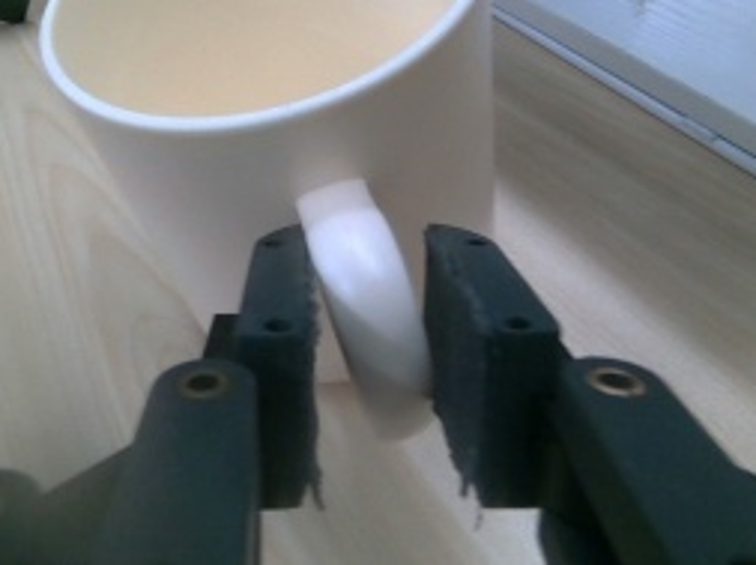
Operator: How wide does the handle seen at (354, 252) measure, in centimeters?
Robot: My estimate is 1.1 centimeters.
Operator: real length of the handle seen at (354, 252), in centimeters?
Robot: My estimate is 3.8 centimeters.
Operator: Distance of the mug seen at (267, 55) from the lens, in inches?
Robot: Somewhere near 7.3 inches.
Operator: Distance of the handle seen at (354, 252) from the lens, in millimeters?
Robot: It's roughly 89 millimeters from the lens.
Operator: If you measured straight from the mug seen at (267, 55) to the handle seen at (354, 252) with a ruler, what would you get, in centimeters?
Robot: My estimate is 11.3 centimeters.
